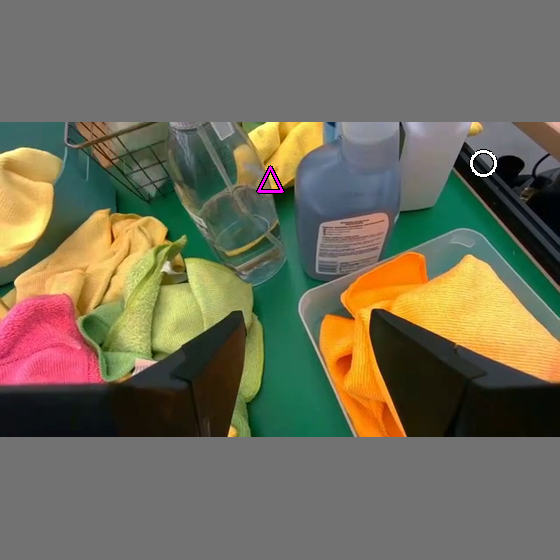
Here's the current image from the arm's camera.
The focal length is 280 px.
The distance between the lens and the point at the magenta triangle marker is 367 millimetres.
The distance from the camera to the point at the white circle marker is 370 millimetres.
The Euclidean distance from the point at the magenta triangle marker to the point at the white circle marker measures 280 millimetres.
